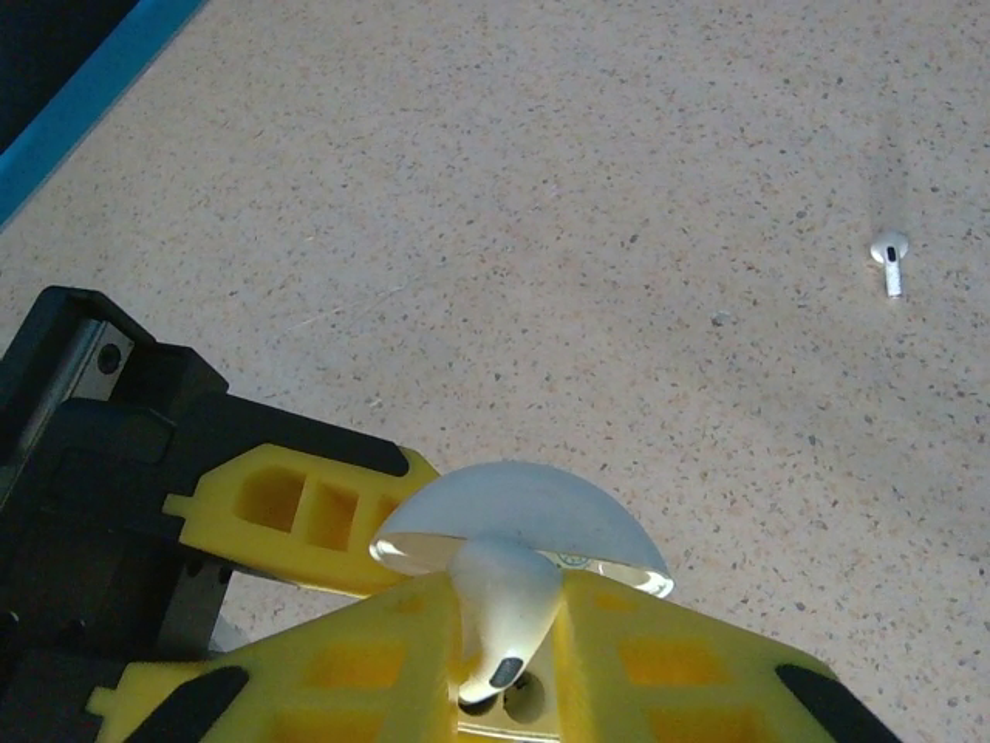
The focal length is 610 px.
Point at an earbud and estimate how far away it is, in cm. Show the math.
Location: (888, 248)
Opposite edges: (889, 231), (889, 296)
Size in pixels = 296 - 231 = 65 px
True size ~ 3.2 cm
Distance from the camera = focal length * true size / size in pixels = 610 * 3.2 / 65 = 30.0 cm
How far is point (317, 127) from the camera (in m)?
0.41
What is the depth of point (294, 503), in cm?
10.8
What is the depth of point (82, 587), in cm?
10.3
